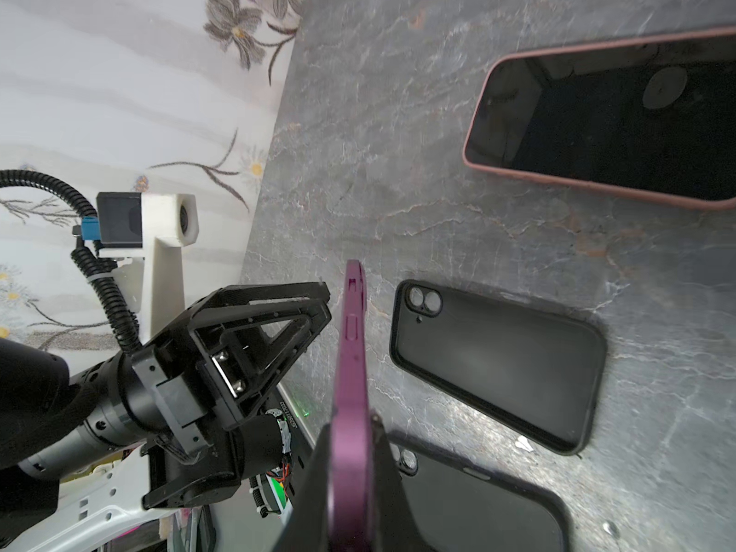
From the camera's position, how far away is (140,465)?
31.5 cm

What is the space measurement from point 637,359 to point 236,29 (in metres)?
0.612

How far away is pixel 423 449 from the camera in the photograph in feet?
0.862

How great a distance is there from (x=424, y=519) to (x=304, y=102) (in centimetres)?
48.6

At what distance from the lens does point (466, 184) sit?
0.251m

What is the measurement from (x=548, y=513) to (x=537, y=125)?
0.742ft

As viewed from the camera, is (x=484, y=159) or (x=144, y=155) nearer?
(x=484, y=159)

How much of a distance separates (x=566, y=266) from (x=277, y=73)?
543 mm

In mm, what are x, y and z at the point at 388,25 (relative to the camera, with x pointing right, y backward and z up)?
(21, -329, 253)

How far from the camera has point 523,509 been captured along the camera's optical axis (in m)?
0.210

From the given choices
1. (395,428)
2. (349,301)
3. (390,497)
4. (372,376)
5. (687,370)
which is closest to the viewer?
(390,497)

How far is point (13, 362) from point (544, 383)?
0.985 feet

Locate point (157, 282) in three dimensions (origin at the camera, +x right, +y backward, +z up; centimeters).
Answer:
(-13.0, -18.6, -0.3)

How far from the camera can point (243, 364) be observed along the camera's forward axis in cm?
19.6

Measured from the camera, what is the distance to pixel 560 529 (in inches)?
7.52

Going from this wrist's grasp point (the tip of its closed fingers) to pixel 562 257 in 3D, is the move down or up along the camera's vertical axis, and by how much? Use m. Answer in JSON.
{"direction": "up", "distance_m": 0.058}

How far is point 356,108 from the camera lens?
1.181ft

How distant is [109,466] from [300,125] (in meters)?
0.453

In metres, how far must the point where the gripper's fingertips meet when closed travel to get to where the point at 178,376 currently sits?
0.126

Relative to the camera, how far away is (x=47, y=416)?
17.0 centimetres

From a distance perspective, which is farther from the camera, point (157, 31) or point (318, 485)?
point (157, 31)

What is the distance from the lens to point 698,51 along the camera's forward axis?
0.506 feet

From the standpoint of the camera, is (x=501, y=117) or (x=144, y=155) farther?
(x=144, y=155)

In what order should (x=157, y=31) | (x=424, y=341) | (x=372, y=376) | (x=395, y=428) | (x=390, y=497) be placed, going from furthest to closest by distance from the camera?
(x=157, y=31), (x=372, y=376), (x=395, y=428), (x=424, y=341), (x=390, y=497)

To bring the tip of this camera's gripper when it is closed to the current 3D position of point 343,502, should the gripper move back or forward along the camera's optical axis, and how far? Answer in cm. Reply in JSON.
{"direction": "back", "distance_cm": 3.6}

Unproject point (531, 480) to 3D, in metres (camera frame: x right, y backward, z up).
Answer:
(0.103, -0.208, -0.121)

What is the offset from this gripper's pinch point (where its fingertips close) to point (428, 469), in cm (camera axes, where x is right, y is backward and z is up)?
(5.5, -16.5, -9.9)
